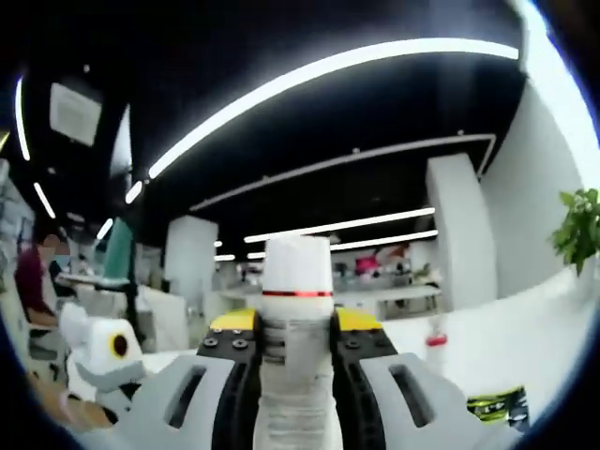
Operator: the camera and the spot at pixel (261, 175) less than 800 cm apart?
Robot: Yes.
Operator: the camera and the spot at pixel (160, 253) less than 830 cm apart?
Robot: Yes.
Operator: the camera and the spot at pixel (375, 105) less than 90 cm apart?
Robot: No.
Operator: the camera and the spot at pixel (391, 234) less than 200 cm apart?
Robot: No.
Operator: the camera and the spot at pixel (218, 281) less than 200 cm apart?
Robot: No.
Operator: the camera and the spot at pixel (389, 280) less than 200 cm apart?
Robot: No.
